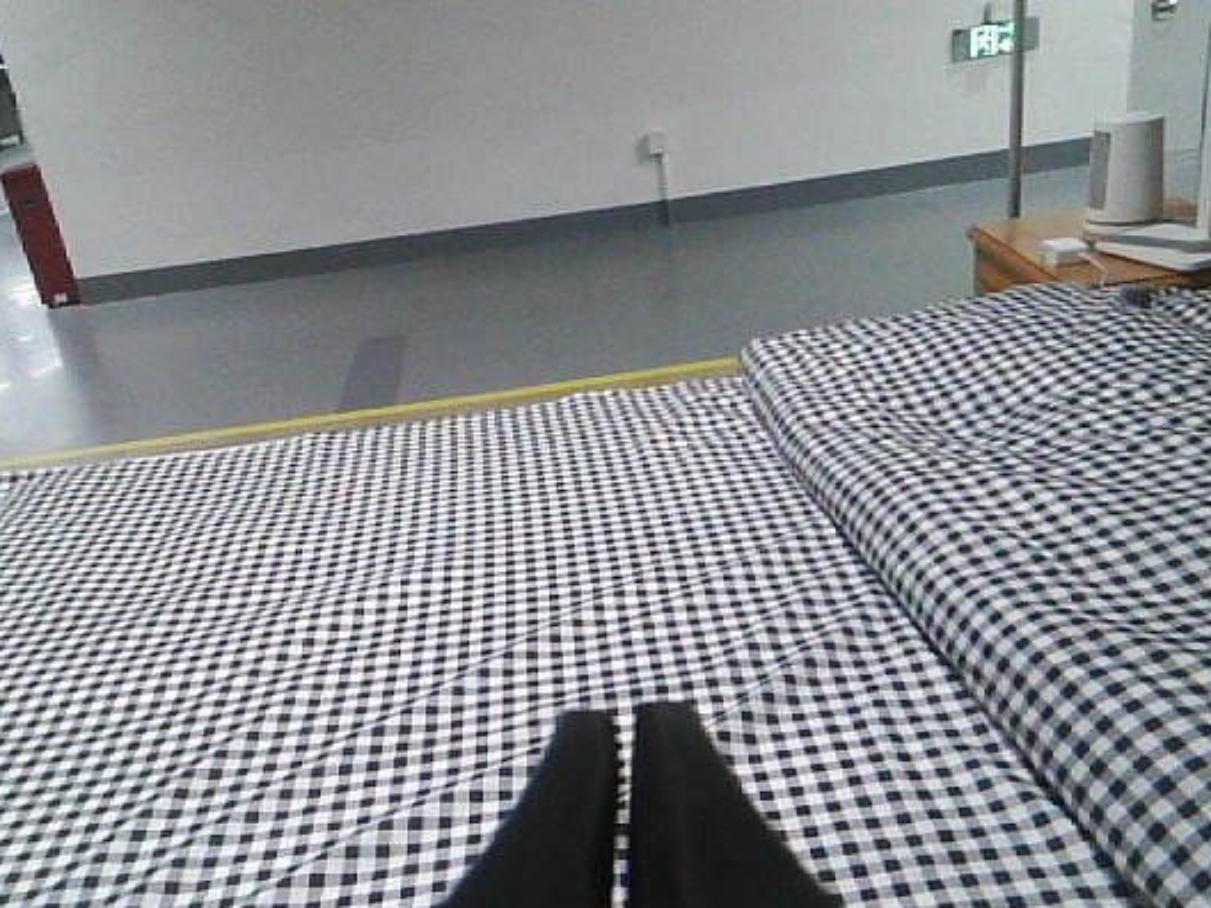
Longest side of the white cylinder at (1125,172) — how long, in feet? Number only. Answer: 0.6
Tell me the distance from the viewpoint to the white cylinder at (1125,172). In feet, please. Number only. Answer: 6.3
